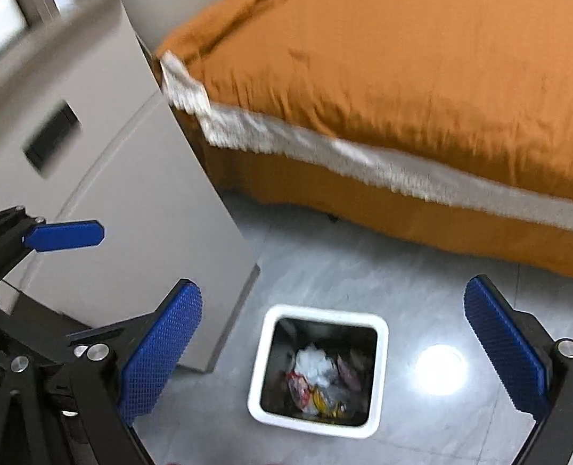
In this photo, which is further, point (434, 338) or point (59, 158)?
point (434, 338)

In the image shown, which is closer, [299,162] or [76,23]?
[76,23]

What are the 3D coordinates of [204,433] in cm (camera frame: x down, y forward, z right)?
(53.6, 73.0, -23.4)

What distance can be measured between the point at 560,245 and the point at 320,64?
61.9 centimetres

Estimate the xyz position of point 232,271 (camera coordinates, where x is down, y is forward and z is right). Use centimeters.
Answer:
(9.2, 75.0, -12.5)

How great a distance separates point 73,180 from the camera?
326 millimetres

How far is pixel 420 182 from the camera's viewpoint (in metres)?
0.551

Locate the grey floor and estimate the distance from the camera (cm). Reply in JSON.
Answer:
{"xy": [441, 444], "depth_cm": 59.2}

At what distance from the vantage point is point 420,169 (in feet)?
1.737

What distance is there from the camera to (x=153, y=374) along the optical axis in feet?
0.273

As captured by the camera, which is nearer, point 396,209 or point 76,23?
point 76,23

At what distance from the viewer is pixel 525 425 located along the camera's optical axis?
0.540m

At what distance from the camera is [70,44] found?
251 mm

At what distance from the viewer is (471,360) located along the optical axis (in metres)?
0.675

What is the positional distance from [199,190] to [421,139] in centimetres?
38.8

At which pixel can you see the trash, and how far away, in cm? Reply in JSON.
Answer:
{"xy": [320, 381], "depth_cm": 71.0}

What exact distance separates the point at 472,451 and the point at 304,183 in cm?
78.0

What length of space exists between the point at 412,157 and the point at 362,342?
394 mm

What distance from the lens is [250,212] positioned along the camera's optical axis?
41.36 inches
